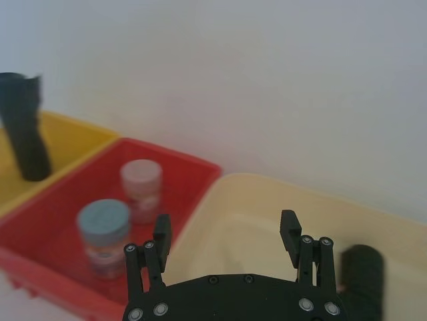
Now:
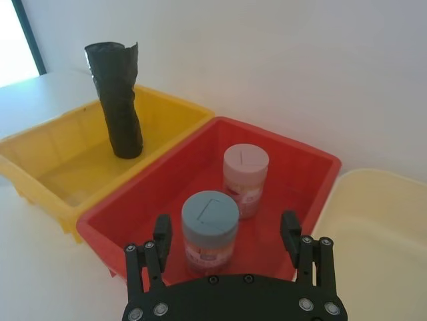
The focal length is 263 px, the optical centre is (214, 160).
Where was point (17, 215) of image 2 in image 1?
out of view
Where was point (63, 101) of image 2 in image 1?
out of view
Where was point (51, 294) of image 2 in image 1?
out of view
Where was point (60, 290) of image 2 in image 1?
out of view
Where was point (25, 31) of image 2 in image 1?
out of view
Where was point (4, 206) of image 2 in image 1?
out of view
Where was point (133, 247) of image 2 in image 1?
on the gripper
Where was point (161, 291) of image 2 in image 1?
on the gripper
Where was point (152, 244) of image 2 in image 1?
on the gripper
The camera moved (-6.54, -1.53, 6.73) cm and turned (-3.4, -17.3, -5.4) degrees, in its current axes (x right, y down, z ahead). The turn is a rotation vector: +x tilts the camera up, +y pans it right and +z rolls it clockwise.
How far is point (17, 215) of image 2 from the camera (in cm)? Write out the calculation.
Same point in image 1: out of view, so can't triangulate
Depth ~ 31.2 cm
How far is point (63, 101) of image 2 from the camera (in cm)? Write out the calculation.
Same point in image 1: out of view, so can't triangulate
Depth ~ 54.3 cm
